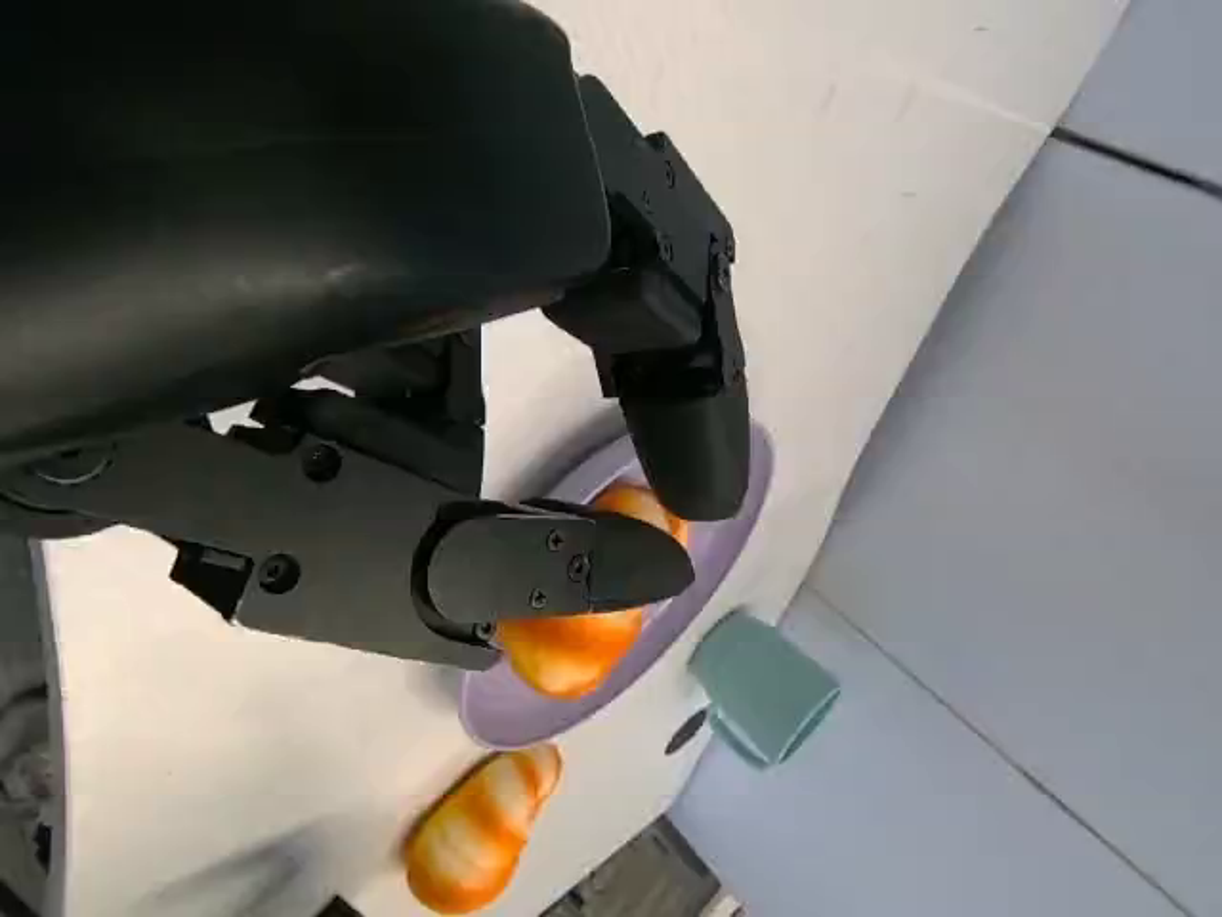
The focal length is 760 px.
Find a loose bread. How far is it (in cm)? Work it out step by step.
Pixel: (476, 831)
Opposite edges: (435, 798), (526, 844)
Apparent span = √((526 - 435)² + (844 - 798)²) = 102 px
True span ≈ 5.4 cm
Distance = focal length × true span / apparent span = 760 × 5.4 / 102 = 40.2 cm
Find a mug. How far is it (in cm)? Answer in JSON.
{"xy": [764, 692], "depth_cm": 51.8}
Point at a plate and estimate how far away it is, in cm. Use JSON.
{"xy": [718, 574], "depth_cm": 42.1}
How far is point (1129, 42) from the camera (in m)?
0.42
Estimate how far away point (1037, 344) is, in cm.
48.1
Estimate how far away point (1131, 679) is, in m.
0.48
